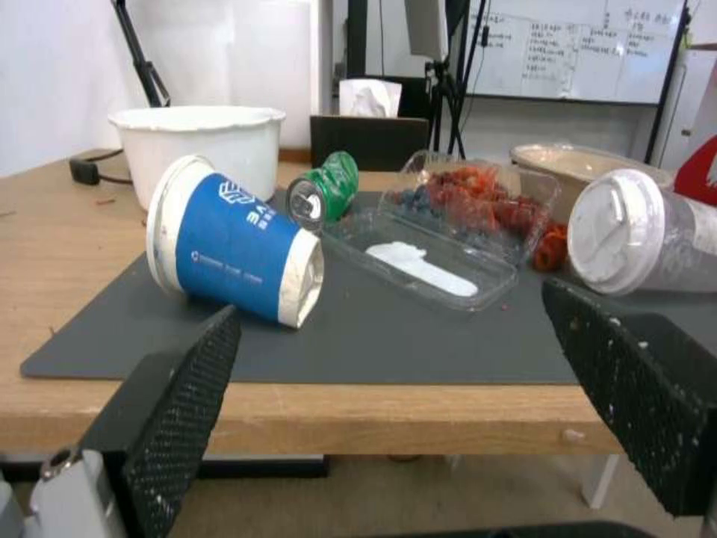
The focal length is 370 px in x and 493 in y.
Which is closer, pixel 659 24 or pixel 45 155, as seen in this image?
pixel 45 155

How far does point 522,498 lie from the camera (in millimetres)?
1094

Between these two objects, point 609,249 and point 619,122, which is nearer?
point 609,249

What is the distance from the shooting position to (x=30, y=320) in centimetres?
28.4

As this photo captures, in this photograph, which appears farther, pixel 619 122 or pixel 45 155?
pixel 619 122

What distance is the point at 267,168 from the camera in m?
0.50

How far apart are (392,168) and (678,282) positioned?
0.49 meters

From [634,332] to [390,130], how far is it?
25.80 inches

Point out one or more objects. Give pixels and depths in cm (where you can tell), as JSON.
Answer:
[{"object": "clear clamshell", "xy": [447, 231]}, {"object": "crushed green can", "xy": [326, 194], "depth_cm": 41.7}, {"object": "blue paper cup", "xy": [231, 250], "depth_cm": 26.4}]

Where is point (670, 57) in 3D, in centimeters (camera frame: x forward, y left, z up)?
(247.0, -215.3, 111.0)

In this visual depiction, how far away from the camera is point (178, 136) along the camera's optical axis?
0.41 m

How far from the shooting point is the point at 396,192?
1.593 feet

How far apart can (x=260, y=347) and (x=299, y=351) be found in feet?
0.10

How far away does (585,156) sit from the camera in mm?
541

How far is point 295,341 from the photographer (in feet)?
0.89

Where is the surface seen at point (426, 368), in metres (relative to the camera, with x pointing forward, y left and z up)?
(0.250, -0.048, -0.049)

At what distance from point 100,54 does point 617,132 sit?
3300 mm

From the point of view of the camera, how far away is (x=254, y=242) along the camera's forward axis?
264 mm
